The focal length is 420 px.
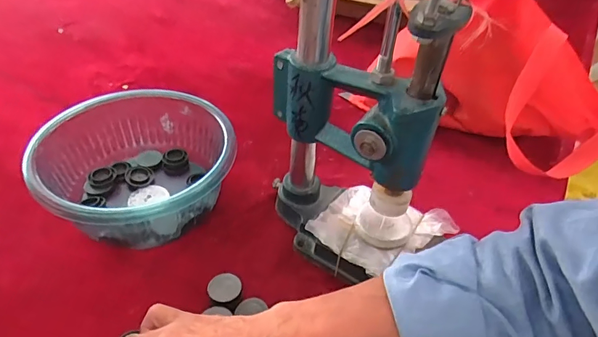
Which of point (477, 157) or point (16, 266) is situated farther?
point (477, 157)

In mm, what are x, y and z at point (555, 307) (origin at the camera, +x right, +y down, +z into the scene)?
(183, 99, 299)

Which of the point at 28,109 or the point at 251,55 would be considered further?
the point at 251,55

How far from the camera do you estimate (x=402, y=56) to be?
628 millimetres

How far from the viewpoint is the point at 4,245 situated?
0.45m

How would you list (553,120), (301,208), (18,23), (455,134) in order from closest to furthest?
1. (301,208)
2. (553,120)
3. (455,134)
4. (18,23)

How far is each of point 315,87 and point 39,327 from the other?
33.9 cm

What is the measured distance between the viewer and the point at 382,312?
0.31 metres

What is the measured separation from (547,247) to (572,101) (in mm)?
322

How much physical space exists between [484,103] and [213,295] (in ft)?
1.52

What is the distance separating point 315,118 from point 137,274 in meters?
0.24

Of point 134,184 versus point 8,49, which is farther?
point 8,49

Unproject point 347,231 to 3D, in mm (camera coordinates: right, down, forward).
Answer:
(53, 69, 456)

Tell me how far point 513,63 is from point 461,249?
1.123 feet

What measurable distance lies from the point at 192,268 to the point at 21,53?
1.996 ft

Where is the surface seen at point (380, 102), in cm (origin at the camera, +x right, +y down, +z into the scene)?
(6.9, -5.6, 35.4)

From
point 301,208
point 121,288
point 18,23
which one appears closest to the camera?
point 121,288

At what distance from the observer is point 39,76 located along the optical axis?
0.72 m

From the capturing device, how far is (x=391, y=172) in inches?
14.48

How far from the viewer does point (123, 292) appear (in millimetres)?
419

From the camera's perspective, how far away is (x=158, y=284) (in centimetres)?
42.6

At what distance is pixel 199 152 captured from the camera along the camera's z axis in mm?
563

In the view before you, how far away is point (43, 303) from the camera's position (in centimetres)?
40.7
